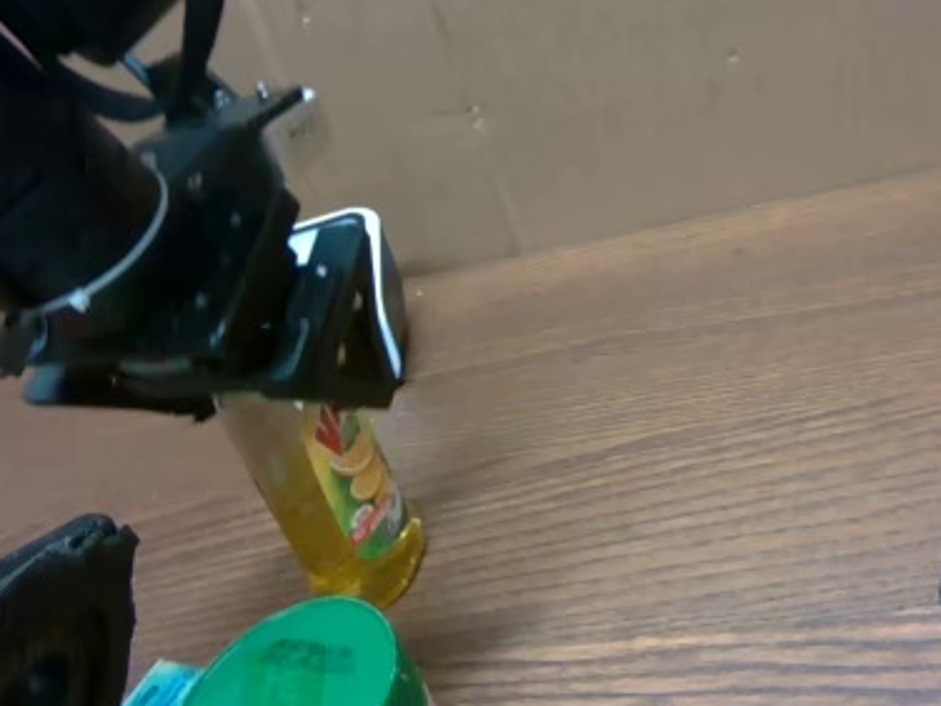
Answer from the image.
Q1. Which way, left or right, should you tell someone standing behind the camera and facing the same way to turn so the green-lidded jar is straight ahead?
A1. Left.

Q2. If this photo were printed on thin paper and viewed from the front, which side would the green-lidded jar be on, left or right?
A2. Left.

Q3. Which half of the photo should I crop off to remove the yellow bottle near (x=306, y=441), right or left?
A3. Left.

